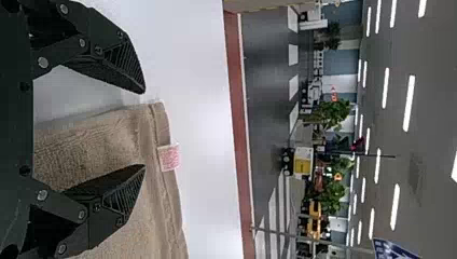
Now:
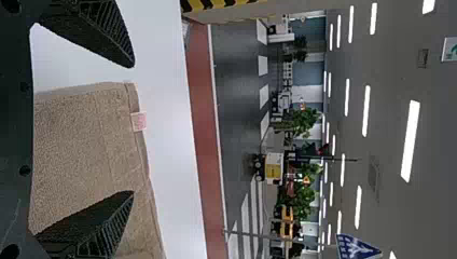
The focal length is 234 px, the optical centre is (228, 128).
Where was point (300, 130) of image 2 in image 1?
[331, 122]
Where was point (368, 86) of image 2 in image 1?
[412, 77]
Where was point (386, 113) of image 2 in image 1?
[434, 107]
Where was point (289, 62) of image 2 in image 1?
[320, 50]
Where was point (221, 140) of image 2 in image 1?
[250, 135]
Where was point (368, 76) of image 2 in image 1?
[412, 66]
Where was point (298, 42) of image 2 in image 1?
[330, 29]
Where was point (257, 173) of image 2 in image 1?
[285, 167]
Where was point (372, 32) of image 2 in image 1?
[421, 14]
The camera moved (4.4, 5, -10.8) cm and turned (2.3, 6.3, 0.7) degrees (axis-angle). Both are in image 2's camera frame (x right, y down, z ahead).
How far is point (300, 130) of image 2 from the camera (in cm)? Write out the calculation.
Same point in image 1: (331, 122)
Lens distortion: small
Corrected for the turn = (331, 122) rotated by (-2.3, -6.3, -0.7) degrees = (302, 130)
Parallax in x = 302 - 300 = 2 px, too small to triangulate
Depth ≈ 885.7 cm
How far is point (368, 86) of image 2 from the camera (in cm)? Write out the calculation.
Same point in image 1: (412, 77)
Lens distortion: small
Corrected for the turn = (412, 77) rotated by (-2.3, -6.3, -0.7) degrees = (372, 88)
Parallax in x = 372 - 368 = 4 px, too small to triangulate
Depth ≈ 563.2 cm
